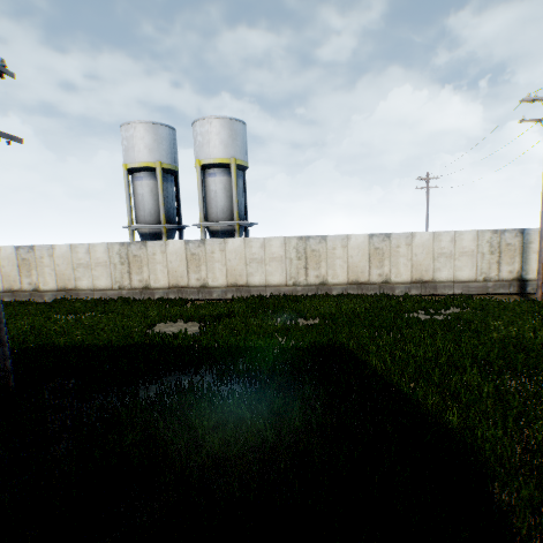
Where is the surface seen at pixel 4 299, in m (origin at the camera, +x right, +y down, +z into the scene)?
(-17.23, 1.92, 25.12)

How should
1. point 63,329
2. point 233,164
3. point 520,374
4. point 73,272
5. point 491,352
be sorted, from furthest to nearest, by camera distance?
point 233,164
point 73,272
point 63,329
point 491,352
point 520,374

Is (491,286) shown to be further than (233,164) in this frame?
No

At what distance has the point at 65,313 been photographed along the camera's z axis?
64.7 ft

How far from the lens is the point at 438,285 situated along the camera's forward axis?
20815mm

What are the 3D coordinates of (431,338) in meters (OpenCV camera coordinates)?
(4.80, 2.02, 10.61)

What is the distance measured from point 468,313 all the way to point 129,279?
19.3 metres

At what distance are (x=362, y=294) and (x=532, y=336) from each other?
1018 centimetres

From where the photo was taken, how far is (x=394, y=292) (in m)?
21.2

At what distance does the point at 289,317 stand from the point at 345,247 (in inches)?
305

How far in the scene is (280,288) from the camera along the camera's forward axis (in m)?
22.3

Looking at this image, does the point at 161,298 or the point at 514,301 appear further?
the point at 161,298

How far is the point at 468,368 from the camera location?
24.7 ft

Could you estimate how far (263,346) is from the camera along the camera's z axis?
1148cm

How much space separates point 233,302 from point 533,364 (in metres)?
13.7

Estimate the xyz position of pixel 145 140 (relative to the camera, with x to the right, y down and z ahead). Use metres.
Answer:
(-9.23, -9.62, 28.95)

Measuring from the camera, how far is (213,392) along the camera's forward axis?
786 cm

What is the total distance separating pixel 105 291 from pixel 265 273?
10.3m

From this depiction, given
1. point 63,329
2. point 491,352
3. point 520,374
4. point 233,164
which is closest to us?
point 520,374

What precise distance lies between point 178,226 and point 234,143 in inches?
308

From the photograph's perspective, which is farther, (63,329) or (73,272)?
(73,272)

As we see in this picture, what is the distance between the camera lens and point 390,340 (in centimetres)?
1141

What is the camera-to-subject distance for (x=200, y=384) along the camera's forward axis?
353 inches
